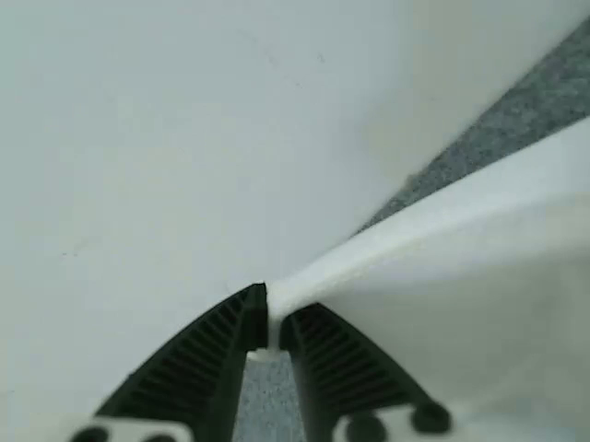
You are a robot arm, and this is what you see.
Question: Can you see whether the spot at pixel (22, 145) or the spot at pixel (67, 393) is farther from the camera?
Answer: The spot at pixel (67, 393).

Question: Could you estimate how far the spot at pixel (205, 412) is from the camera?
Answer: About 8.2 cm.

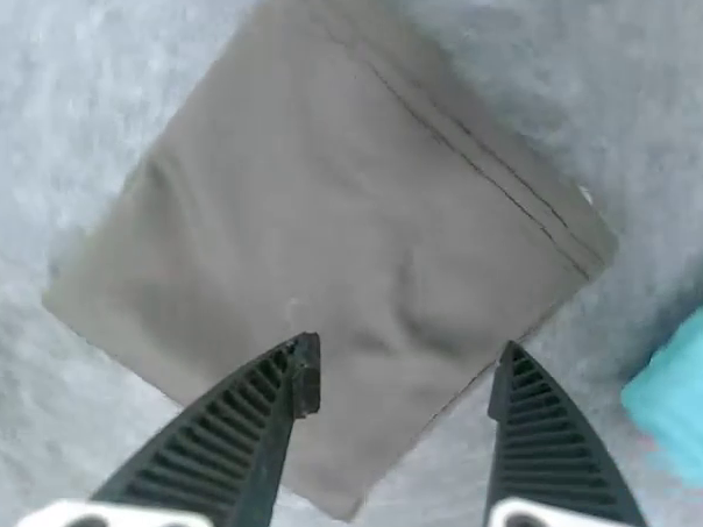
Question: Could you estimate how far the spot at pixel (316, 280) is from the camera?
Answer: About 22.1 cm.

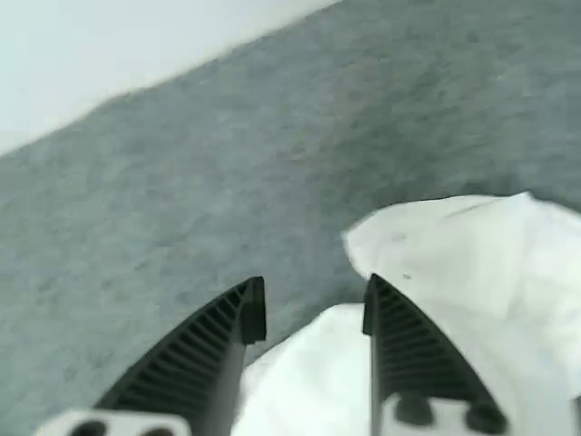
Question: Could you estimate how far the spot at pixel (31, 125) is from the camera?
Answer: About 32.7 cm.

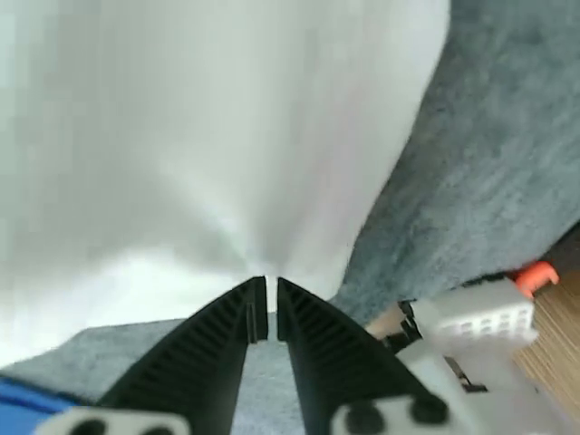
Question: Could you estimate how far the spot at pixel (198, 352) is from the camera?
Answer: About 9.6 cm.

